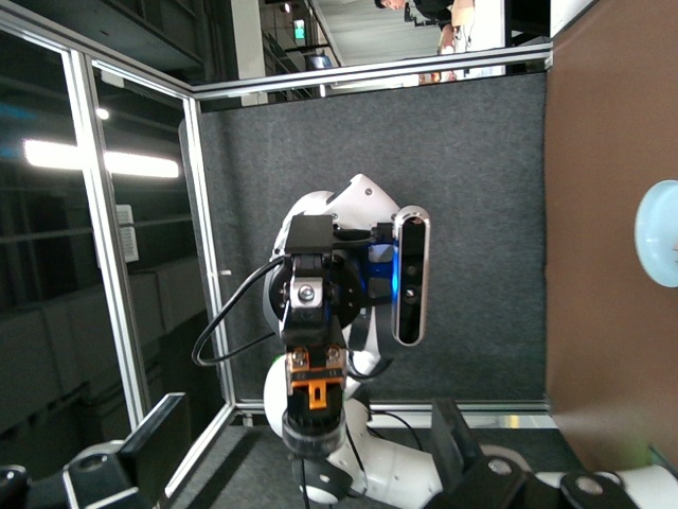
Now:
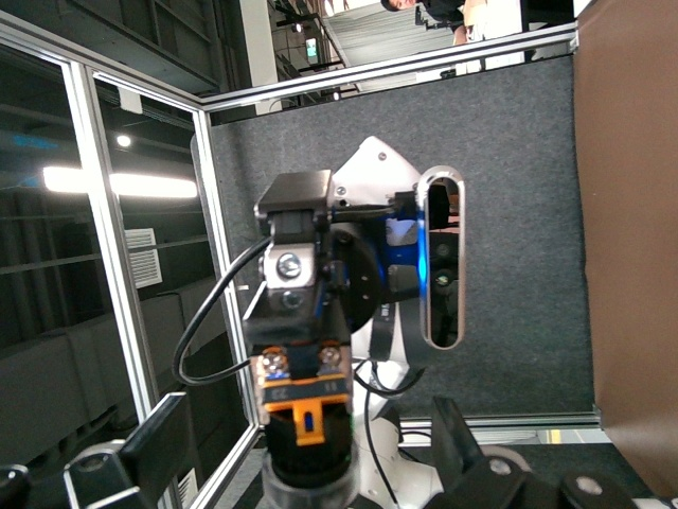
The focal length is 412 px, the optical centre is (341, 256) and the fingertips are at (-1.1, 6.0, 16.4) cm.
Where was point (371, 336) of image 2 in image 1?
[350, 331]
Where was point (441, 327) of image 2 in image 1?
[407, 327]
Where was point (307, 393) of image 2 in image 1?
[318, 376]
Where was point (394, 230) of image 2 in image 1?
[374, 249]
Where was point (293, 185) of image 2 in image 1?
[309, 232]
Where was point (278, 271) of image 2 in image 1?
[299, 297]
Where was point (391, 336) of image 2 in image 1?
[367, 331]
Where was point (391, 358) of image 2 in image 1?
[366, 349]
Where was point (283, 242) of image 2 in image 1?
[301, 275]
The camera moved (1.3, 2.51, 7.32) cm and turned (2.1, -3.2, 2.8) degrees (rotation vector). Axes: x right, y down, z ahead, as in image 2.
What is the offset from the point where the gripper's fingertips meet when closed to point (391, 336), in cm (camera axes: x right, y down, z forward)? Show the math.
Same point in image 1: (367, 331)
Lens distortion: small
With the camera's turn undone = (367, 331) rotated by (-2.1, 3.2, -2.8) degrees = (395, 345)
Shift in y = 345 − 336 = 9 px, too small to triangulate
Estimated depth ≈ 35.5 cm
Right of the camera = (x − centre x) × depth / focal length = (391 − 341) × 35.5 / 412 = 4.3 cm
Down from the camera = (y − centre y) × depth / focal length = (336 − 256) × 35.5 / 412 = 6.9 cm
Offset = (right, down, depth) − fingertips = (4.3, 6.9, 35.5) − (-1.1, 6.0, 16.4) = (5.4, 0.9, 19.1) cm
Between the fingers? no
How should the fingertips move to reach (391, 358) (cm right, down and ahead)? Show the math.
Same point in image 1: (366, 349)
Lens distortion: small
With the camera's turn undone = (366, 349) rotated by (-2.1, 3.2, -2.8) degrees = (394, 364)
Shift in y = 364 − 358 = 6 px, too small to triangulate
Estimated depth ≈ 36.9 cm
Right of the camera = (x − centre x) × depth / focal length = (391 − 341) × 36.9 / 412 = 4.5 cm
Down from the camera = (y − centre y) × depth / focal length = (358 − 256) × 36.9 / 412 = 9.1 cm
Offset = (right, down, depth) − fingertips = (4.5, 9.1, 36.9) − (-1.1, 6.0, 16.4) = (5.6, 3.1, 20.5) cm
Between the fingers? no
